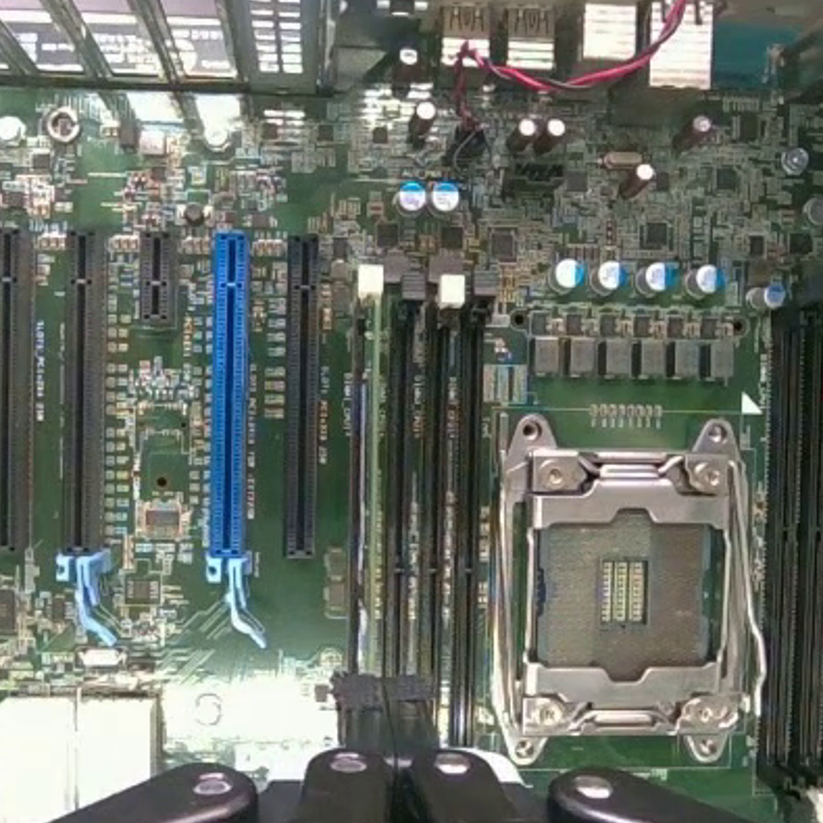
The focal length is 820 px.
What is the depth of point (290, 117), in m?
0.236
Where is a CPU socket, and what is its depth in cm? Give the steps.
Position in the image: (626, 621)
Opposite edges: (625, 452), (628, 735)
Span in the image = sqrt((628 - 625)**2 + (735 - 452)**2) = 283 px
Actual span ~ 8.3 cm
Depth = focal length * actual span / span in the image = 820 * 8.3 / 283 = 24.0 cm
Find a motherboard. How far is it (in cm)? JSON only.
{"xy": [273, 398], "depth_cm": 23.7}
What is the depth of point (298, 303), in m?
0.232
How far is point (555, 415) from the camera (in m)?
0.241
